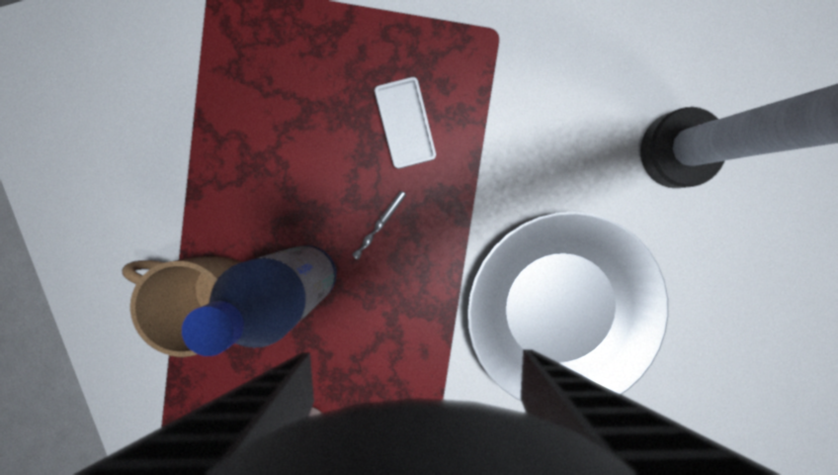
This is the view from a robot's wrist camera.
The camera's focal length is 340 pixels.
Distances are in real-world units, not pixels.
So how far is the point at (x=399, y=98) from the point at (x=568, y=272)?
Approx. 282 mm.

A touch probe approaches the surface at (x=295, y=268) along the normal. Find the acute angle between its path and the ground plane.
Approx. 0°.

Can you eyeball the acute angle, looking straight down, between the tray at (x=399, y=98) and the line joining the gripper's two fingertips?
Approx. 76°.

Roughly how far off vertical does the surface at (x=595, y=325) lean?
Approx. 90°.

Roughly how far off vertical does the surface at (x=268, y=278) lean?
Approx. 27°.

